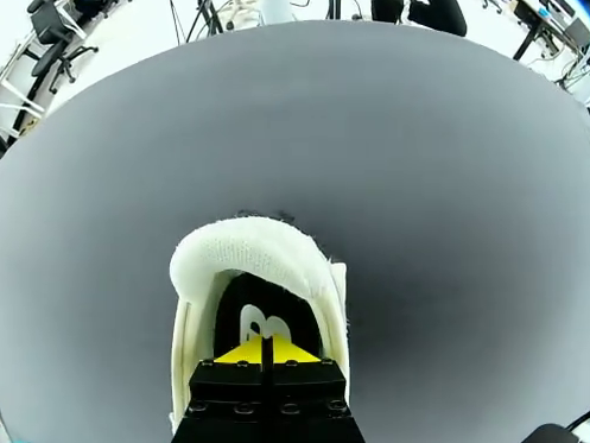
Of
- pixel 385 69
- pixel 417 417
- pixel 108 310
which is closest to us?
pixel 417 417

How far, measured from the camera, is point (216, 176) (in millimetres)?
198

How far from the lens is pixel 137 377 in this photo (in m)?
0.16

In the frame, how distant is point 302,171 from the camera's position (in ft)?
0.64

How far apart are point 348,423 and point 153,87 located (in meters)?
0.34

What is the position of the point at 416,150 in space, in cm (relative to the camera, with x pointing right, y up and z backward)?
(10.6, 6.3, -19.5)

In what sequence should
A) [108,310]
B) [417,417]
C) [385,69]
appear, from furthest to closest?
[385,69] > [108,310] > [417,417]

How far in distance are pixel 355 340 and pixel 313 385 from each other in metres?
0.10

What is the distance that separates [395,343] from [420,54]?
1.015 ft

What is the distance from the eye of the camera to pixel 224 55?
23.5cm

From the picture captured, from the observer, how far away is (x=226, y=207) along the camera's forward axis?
0.19 m

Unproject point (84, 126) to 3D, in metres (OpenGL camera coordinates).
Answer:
(-0.278, 0.139, -0.233)

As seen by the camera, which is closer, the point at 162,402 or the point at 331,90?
the point at 162,402

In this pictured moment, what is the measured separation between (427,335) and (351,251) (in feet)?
0.30

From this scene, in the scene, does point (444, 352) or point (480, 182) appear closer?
point (444, 352)

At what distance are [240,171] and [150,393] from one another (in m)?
0.21

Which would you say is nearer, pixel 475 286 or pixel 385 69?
pixel 475 286

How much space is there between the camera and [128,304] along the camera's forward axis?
0.577ft

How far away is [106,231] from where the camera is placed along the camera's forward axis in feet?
0.64

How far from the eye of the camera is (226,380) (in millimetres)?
66

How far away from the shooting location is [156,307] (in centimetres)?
17.5

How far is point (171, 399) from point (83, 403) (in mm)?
145

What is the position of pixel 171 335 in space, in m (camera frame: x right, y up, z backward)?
(-0.098, -0.091, -0.168)
